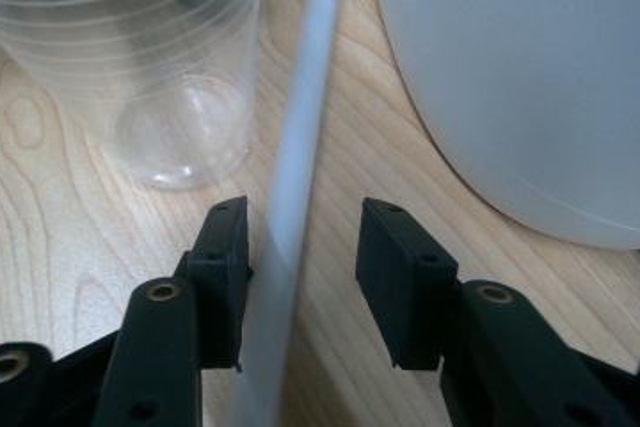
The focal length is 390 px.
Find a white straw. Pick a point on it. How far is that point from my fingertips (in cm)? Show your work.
Where the fingertips would meet: at (296, 235), depth ~ 11.2 cm
White straw: at (256, 392), depth ~ 10.0 cm
Ahead = object depth - fingertip depth = 10.0 - 11.2 = -1.2 cm
Right of the fingertips ~ -1.1 cm
Down from the fingertips ~ 4.0 cm
Distance = sqrt(ahead**2 + right**2 + down**2) = sqrt((-1.2)**2 + (-1.1)**2 + 4.0**2) = 4.3 cm
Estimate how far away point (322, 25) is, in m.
0.148
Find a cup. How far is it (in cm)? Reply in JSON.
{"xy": [182, 128], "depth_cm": 12.3}
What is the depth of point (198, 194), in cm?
12.4
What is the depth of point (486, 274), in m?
0.111
